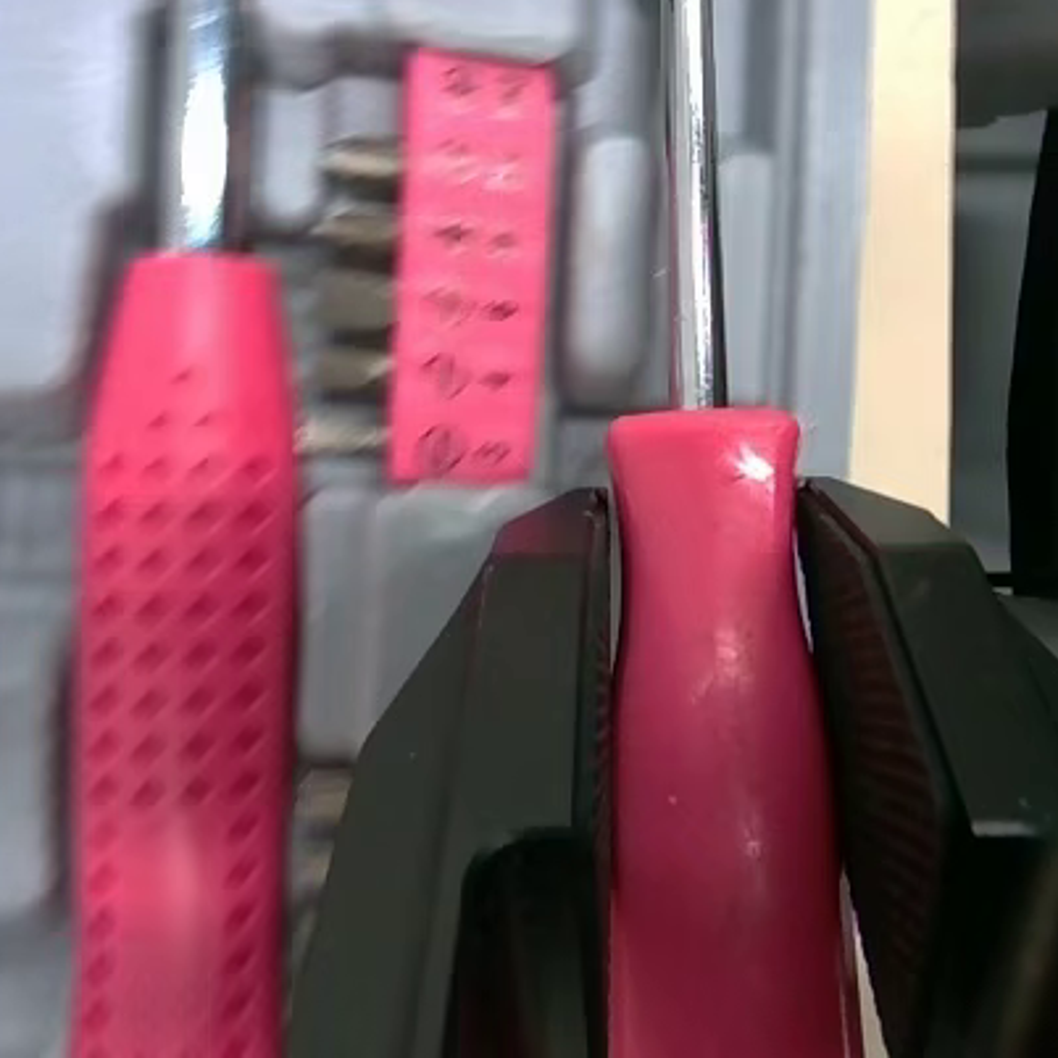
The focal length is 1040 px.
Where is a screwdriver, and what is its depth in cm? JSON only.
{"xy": [188, 532], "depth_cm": 10.5}
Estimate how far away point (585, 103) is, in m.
0.119
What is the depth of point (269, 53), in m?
0.110
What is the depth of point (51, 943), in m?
0.110
